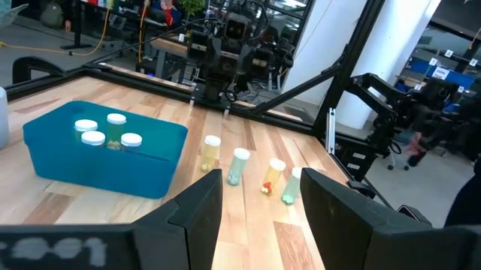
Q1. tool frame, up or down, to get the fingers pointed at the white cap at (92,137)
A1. To aim directly at the white cap at (92,137), the end effector must shift, in its own frame, down.

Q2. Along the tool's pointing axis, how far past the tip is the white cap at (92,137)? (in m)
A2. I'd say 0.198 metres.

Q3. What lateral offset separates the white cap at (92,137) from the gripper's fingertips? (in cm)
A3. 20.6 centimetres to the left to line up with the white cap at (92,137).

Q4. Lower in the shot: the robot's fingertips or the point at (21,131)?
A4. The robot's fingertips are lower in the shot.

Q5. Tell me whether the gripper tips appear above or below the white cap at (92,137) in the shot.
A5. The gripper tips appear below the white cap at (92,137) in the shot.

